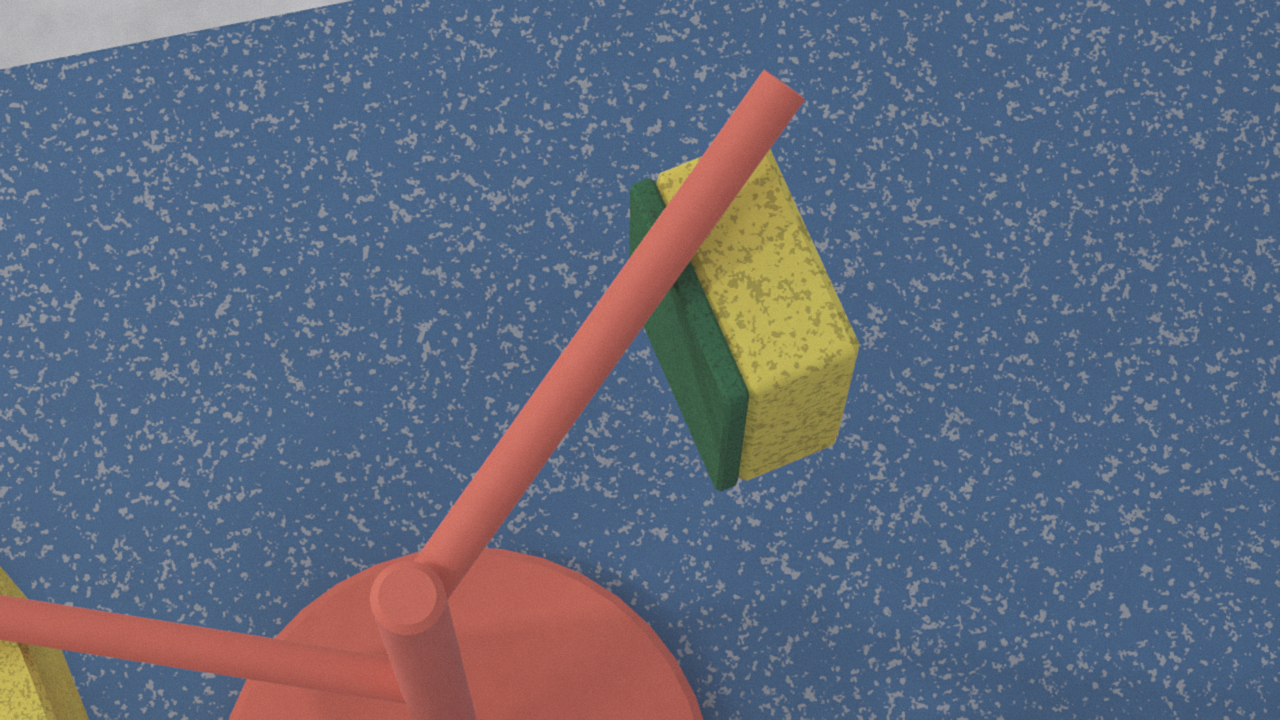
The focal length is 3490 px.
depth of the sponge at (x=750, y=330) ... 79.8 cm
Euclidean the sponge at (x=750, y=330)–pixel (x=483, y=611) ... 32.1 cm
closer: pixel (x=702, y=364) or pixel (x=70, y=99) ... pixel (x=702, y=364)
